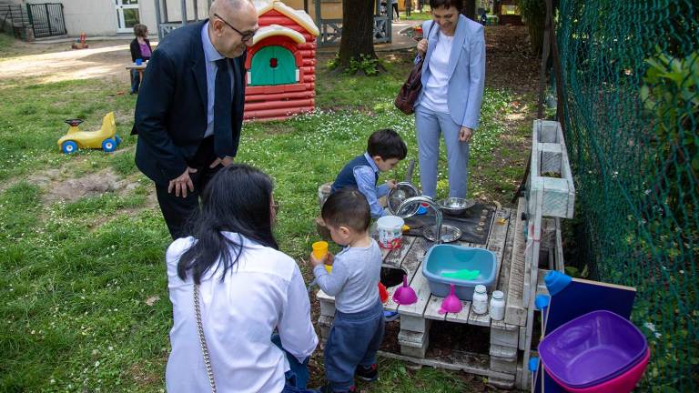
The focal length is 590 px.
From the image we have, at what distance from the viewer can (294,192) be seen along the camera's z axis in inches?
225

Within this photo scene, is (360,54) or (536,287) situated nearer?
(536,287)

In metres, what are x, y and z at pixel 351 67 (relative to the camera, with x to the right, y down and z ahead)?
(0.05, -2.55, 11.77)

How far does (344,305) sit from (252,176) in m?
0.96

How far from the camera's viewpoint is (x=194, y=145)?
3.34 meters

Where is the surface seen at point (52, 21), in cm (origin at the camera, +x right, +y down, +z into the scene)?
(-1067, -629, 2130)

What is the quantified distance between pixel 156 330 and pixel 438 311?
5.70 feet

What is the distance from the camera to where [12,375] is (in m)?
3.14

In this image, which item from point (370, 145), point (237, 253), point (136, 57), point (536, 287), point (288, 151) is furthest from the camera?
point (136, 57)

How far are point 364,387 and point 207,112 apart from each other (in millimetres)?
1719

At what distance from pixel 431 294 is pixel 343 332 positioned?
0.65m

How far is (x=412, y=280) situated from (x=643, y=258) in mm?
1277

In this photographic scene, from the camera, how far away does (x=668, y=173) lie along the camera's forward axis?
251cm

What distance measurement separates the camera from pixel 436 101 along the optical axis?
4.34m

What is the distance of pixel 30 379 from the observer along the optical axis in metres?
3.12

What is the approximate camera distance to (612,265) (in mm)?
2871

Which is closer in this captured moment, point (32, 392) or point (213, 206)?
point (213, 206)

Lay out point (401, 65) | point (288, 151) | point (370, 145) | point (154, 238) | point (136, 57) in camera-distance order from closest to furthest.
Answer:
point (370, 145), point (154, 238), point (288, 151), point (136, 57), point (401, 65)

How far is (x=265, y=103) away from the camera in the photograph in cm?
841

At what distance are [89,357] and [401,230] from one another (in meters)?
1.98

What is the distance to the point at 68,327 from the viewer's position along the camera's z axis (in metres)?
3.62

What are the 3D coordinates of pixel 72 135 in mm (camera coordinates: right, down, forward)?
(-3387, -751, 7250)

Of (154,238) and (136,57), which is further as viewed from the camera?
(136,57)
